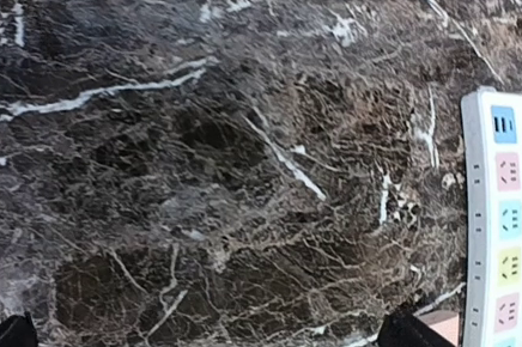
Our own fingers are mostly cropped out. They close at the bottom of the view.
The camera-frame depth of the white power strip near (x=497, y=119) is 29.8 cm.
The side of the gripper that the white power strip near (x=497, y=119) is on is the right.
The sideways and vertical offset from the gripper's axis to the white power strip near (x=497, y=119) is 25.4 cm to the right and 2.8 cm down.
